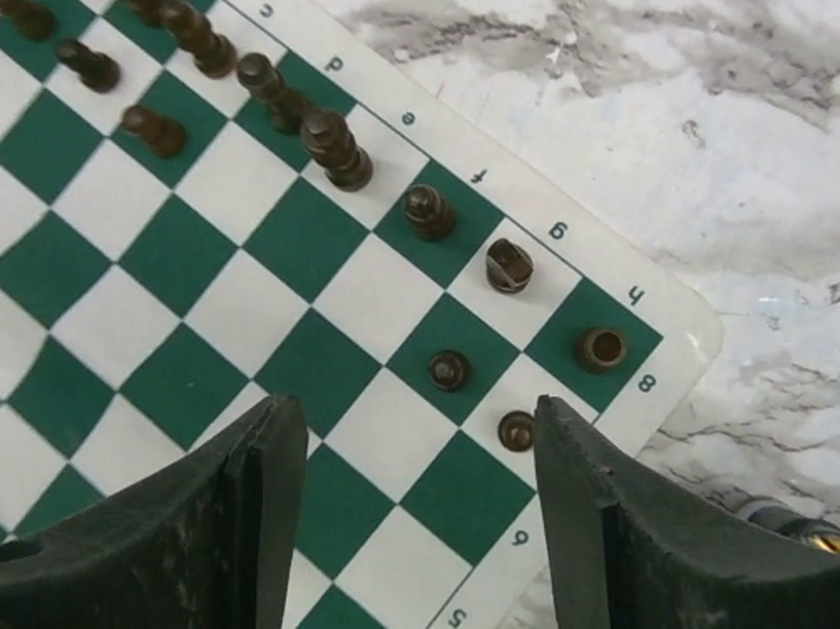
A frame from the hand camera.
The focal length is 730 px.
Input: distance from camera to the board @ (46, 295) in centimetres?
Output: 29.2 centimetres.
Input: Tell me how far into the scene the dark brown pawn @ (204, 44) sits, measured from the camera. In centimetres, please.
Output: 27.1 centimetres.
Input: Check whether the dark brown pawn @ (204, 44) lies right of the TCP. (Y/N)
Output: N.
